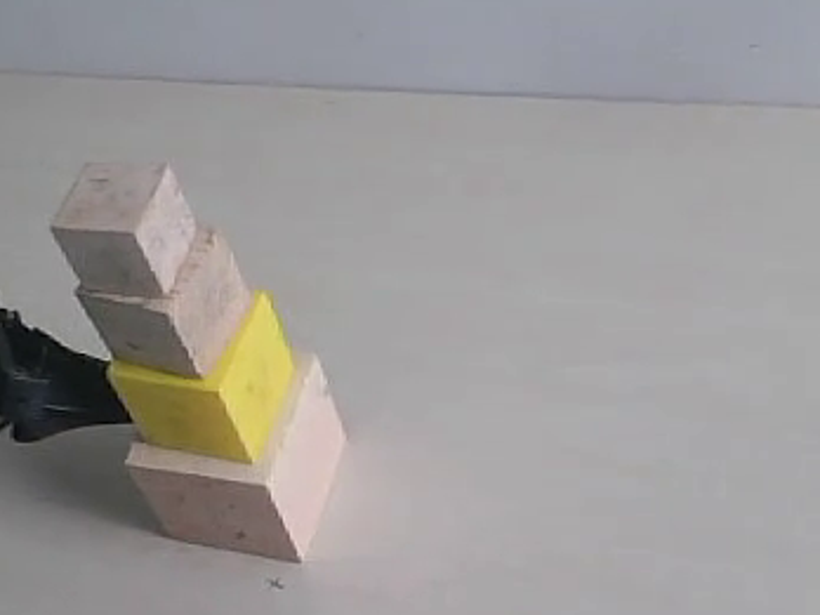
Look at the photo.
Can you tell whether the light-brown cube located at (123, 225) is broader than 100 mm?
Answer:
no
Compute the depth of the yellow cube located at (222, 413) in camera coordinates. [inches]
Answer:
Roughly 20.7 in from the viewpoint.
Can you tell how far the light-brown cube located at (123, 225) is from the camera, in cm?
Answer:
The light-brown cube located at (123, 225) sits about 45.7 cm away.
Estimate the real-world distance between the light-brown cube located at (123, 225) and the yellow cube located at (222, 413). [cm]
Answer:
I'd say 10.7 cm.
